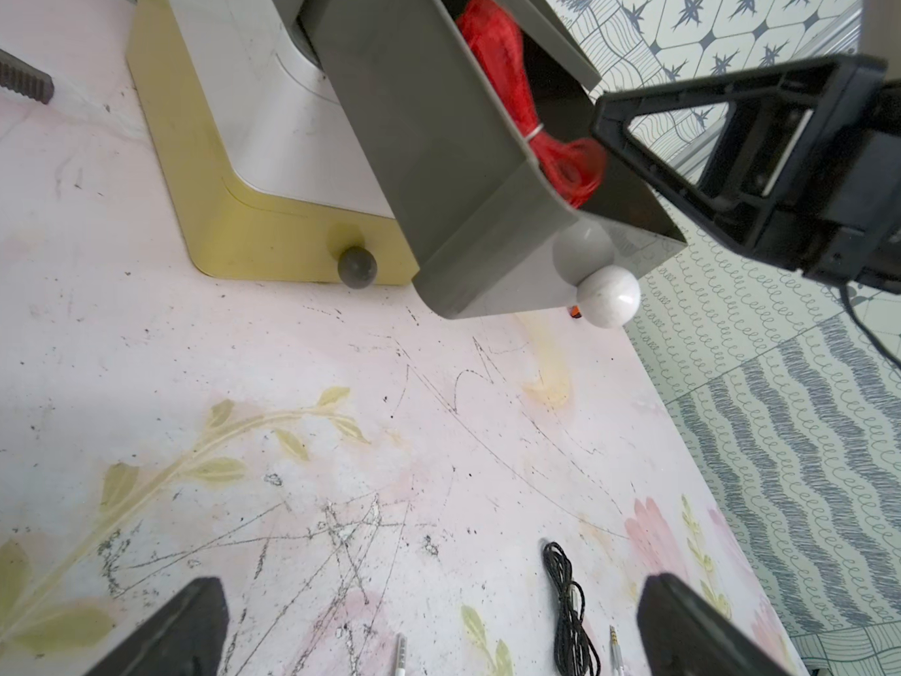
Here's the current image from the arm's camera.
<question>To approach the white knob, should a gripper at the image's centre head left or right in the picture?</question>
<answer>right</answer>
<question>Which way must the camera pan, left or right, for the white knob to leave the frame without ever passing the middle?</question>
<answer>left</answer>
